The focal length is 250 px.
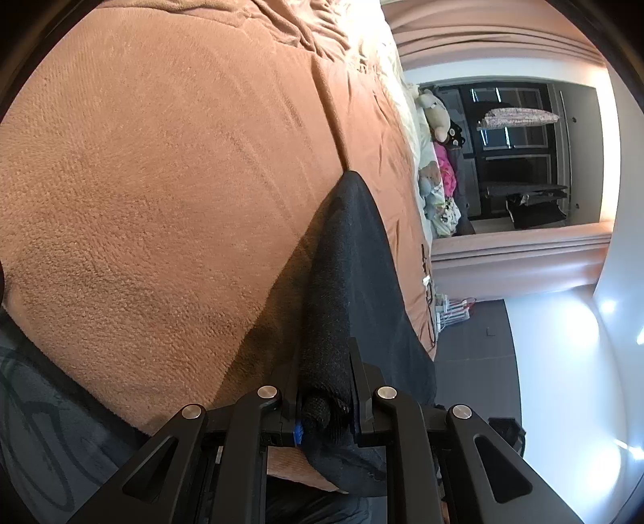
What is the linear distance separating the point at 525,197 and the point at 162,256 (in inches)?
92.07

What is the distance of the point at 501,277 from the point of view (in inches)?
64.37

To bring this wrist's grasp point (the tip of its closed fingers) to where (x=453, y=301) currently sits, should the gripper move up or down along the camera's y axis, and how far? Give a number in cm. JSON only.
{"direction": "down", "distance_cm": 17.2}

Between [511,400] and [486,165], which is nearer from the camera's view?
[511,400]

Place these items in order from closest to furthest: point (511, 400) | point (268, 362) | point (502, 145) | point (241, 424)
point (241, 424) < point (268, 362) < point (511, 400) < point (502, 145)

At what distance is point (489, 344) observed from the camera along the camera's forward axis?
167.9cm

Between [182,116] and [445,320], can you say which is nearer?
[182,116]

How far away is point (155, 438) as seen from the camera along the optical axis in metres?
0.048

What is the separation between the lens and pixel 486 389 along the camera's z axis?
1.446 meters

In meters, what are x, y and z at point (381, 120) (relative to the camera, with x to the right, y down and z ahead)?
(0.151, -0.417, 0.556)

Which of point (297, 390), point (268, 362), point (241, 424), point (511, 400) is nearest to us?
point (241, 424)

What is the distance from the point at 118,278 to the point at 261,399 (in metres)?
0.065

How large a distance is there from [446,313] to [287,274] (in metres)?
2.011

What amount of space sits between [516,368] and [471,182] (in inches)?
71.60

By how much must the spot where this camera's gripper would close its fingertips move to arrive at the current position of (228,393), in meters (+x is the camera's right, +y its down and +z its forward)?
(-0.046, 0.021, -0.028)

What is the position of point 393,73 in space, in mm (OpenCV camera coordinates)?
(313, -925, 813)

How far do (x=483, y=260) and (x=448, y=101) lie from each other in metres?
1.503

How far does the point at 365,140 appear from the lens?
0.407 meters

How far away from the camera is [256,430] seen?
5.9 cm

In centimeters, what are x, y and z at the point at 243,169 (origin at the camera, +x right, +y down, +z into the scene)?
(-4.8, -6.4, 13.2)

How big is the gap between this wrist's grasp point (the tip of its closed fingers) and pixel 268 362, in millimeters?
35

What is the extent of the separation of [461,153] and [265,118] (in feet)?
6.467

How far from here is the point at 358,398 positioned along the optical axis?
77 mm

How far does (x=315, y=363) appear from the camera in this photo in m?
0.095

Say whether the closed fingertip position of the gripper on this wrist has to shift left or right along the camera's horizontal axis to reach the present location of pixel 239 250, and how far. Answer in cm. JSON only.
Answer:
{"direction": "left", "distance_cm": 4.5}

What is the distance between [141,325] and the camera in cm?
7.0

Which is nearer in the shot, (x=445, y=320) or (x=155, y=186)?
(x=155, y=186)
